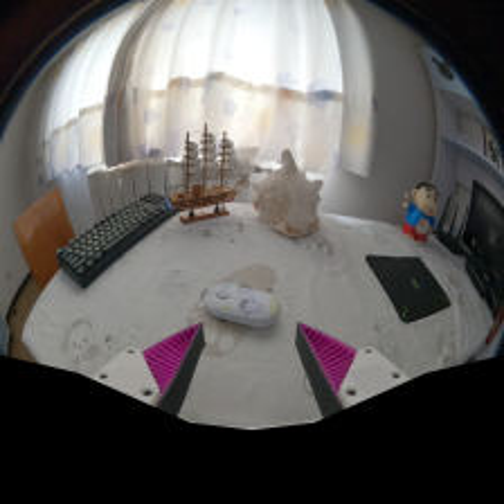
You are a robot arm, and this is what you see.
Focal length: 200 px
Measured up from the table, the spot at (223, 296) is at 18 mm.
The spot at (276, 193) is 84 mm above the table.
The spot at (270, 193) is 79 mm above the table.
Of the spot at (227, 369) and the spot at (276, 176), the spot at (227, 369) is lower.
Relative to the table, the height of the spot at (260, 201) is 51 mm.
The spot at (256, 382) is 0 mm above the table.
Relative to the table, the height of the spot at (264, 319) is 19 mm.
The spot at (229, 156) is 159 mm above the table.
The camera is 229 mm above the table.
